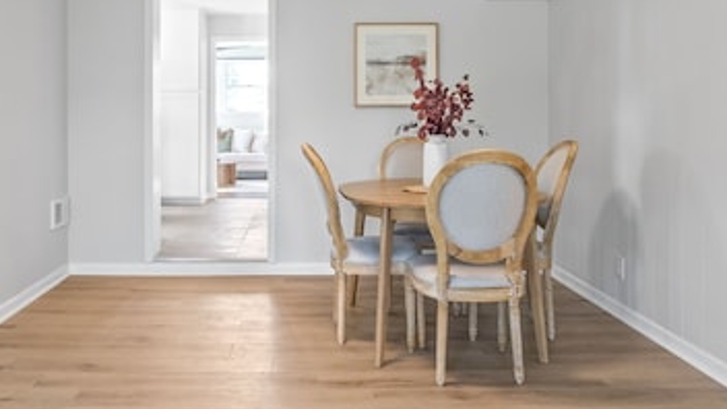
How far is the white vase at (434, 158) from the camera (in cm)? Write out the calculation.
Edge pixels: (431, 135), (429, 187)
Real size ≈ 27.7 cm
Size in pixels = sqrt((431 - 429)^2 + (187 - 135)^2) = 52 px
Focal length ≈ 620 px
Distance from the camera = focal length * real size / size in pixels = 620 * 27.7 / 52 = 330.3 cm
